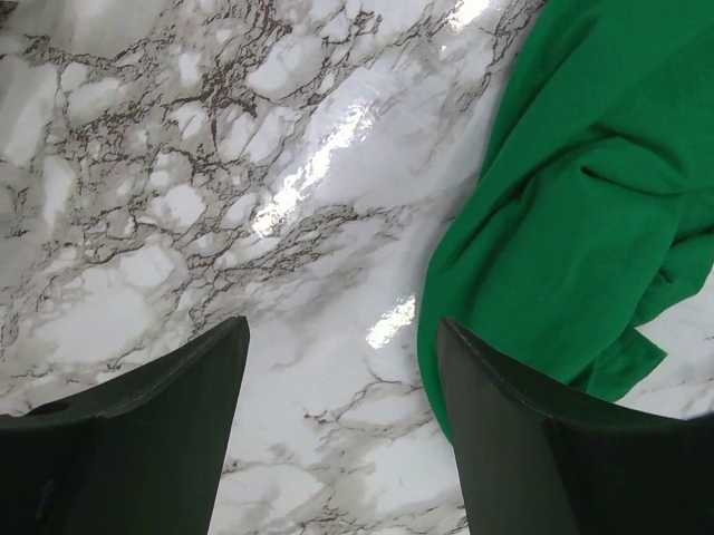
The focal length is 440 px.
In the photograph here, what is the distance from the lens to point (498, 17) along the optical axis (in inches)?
7.64

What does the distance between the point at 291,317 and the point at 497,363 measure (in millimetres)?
166

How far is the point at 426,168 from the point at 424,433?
6.28 inches

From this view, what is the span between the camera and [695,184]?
0.18 meters

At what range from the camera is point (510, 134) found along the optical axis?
18.7cm

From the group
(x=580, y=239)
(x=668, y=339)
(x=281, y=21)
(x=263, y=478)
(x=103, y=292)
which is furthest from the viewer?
(x=263, y=478)

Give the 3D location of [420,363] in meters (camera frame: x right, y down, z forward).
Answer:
(0.032, 0.048, 0.231)

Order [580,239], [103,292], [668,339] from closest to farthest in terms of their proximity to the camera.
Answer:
[580,239] < [668,339] < [103,292]

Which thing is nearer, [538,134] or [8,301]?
[538,134]

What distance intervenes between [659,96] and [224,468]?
31.7 cm

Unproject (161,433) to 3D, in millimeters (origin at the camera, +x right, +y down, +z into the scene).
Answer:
(-40, 32, 86)

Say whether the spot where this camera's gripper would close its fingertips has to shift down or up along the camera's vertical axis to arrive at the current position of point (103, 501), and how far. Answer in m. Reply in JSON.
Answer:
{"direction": "down", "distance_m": 0.017}

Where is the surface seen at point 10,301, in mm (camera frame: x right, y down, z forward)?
(-214, 18, 264)

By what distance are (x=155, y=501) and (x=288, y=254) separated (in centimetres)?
16.4

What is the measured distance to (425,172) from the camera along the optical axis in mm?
219

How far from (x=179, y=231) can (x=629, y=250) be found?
0.723 ft

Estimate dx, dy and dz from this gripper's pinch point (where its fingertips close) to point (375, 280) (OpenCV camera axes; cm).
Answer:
(1.5, -1.5, 9.0)

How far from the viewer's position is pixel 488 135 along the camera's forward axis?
0.690ft

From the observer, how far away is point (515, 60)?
0.20 m

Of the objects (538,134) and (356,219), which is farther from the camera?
(356,219)

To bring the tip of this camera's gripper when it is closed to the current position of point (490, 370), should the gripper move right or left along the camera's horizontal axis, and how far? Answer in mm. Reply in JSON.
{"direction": "right", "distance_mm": 35}

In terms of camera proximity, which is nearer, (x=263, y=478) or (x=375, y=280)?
(x=375, y=280)

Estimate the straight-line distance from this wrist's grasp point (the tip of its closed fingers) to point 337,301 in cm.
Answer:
9.6

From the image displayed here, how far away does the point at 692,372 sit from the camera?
0.24 m

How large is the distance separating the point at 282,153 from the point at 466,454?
0.17 m

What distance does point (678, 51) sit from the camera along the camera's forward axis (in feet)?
0.54

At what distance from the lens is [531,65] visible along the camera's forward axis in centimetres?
18.6
